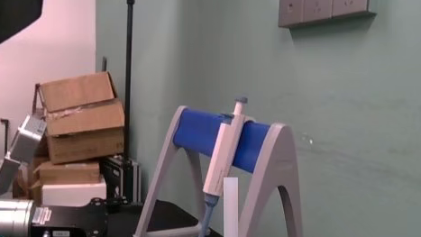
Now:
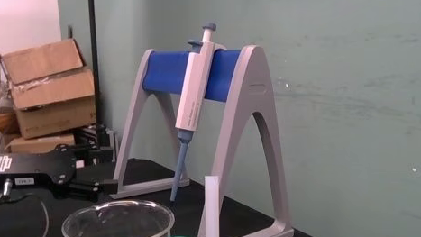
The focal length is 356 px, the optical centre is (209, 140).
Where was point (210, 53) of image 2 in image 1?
[240, 125]
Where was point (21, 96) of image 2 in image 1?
[54, 124]
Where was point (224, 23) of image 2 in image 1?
[255, 77]
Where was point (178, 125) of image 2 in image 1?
[205, 190]
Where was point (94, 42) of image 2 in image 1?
[128, 81]
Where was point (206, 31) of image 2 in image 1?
[238, 104]
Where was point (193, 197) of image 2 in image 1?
out of view
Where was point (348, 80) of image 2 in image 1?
[371, 144]
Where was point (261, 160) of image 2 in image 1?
[281, 211]
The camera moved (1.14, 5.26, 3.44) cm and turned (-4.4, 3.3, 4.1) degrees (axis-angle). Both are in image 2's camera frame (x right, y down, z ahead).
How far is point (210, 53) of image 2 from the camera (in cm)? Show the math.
In image 1: (240, 125)
Lens distortion: small
Without the rotation = (240, 125) rotated by (4.4, -3.3, -4.1) degrees = (217, 96)
Shift in y = 96 - 53 = 43 px
Pixels from centre = 96 - 140 = -44 px
Depth = (focal length · move down - pixels from centre · move ahead) / shift = (356 · 5.26 - (-44) · 3.44) / 43 = (1872.56 - (-151.36)) / 43 = 2023.92 / 43 = 47.1 cm
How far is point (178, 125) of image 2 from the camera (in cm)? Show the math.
In image 1: (205, 190)
Lens distortion: small
Without the rotation = (205, 190) rotated by (4.4, -3.3, -4.1) degrees = (187, 163)
Shift in y = 163 - 125 = 38 px
Pixels from centre = 163 - 140 = 23 px
Depth = (focal length · move down - pixels from centre · move ahead) / shift = (356 · 5.26 - 23 · 3.44) / 38 = (1872.56 - 79.12) / 38 = 1793.44 / 38 = 47.2 cm
